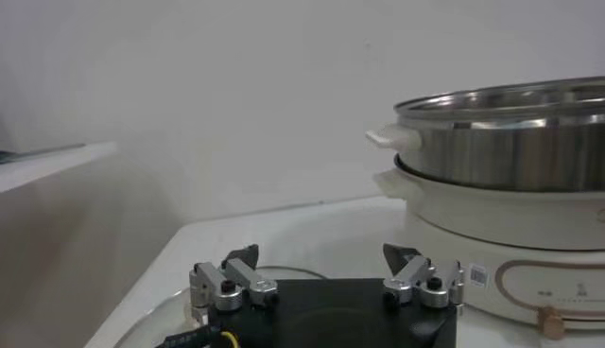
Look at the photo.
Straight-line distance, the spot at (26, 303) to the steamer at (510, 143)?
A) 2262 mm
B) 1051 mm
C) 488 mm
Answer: B) 1051 mm
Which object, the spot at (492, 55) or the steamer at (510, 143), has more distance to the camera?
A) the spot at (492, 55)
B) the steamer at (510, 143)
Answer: A) the spot at (492, 55)
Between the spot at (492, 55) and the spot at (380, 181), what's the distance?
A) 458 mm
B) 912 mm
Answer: A) 458 mm
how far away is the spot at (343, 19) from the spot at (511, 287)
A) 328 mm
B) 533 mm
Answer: B) 533 mm
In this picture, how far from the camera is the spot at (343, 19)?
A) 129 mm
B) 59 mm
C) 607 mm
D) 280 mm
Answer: C) 607 mm
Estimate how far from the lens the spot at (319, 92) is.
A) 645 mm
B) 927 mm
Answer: A) 645 mm
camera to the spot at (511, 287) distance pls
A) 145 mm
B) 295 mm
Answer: B) 295 mm
